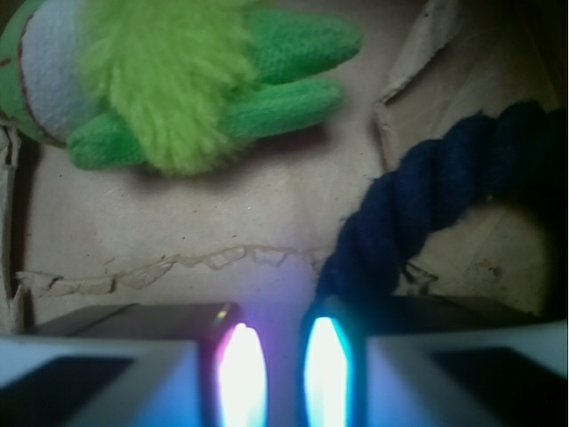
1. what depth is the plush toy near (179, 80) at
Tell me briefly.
The z-distance from the camera to the plush toy near (179, 80) is 5.4 cm.
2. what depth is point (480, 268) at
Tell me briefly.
The z-distance from the camera to point (480, 268) is 7.6 cm.
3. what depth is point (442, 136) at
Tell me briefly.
The z-distance from the camera to point (442, 136) is 7.7 cm.
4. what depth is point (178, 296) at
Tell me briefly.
The z-distance from the camera to point (178, 296) is 7.6 cm.
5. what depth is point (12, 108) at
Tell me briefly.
The z-distance from the camera to point (12, 108) is 5.5 cm.
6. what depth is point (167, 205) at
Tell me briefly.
The z-distance from the camera to point (167, 205) is 8.0 cm.
